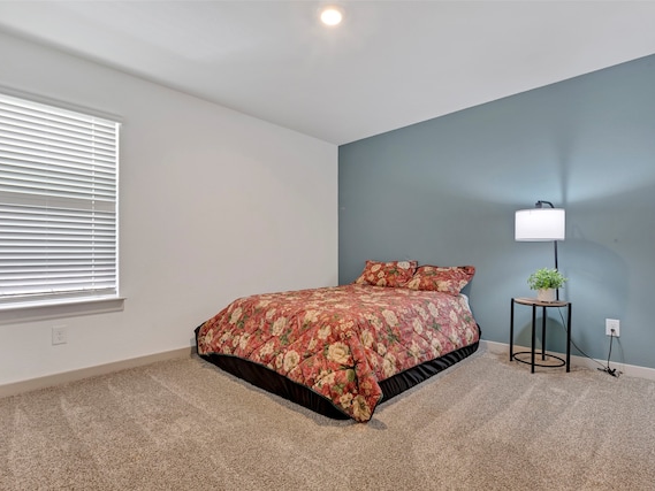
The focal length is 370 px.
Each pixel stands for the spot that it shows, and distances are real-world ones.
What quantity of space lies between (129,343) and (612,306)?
3.76 metres

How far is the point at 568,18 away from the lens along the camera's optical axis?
2.19 meters

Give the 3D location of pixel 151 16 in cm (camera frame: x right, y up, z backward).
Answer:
(-105, 137, -222)

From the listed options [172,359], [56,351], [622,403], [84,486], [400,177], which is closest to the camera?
[84,486]

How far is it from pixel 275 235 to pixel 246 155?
888 millimetres

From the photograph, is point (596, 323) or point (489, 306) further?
point (489, 306)

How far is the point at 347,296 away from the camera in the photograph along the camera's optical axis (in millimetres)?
3180

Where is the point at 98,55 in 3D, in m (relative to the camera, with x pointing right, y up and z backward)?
(-1.64, 1.36, -2.67)

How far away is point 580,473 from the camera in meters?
1.50

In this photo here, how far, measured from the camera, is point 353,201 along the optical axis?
4.63 m

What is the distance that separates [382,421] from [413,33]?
2374 millimetres

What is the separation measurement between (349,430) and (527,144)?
9.22 feet

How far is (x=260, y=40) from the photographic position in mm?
2465

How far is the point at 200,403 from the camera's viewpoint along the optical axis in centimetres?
227

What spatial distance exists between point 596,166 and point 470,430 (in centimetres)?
230

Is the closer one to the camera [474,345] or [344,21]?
[344,21]

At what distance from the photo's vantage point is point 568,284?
295cm

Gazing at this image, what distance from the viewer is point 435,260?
3834mm

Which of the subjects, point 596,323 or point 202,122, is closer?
point 596,323

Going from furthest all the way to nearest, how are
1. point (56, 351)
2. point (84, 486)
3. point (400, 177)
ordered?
point (400, 177), point (56, 351), point (84, 486)

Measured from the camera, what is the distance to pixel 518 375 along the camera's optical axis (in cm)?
267

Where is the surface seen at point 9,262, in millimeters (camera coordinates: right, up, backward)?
(-2099, -115, -2478)

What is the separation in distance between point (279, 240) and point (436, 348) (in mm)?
2077
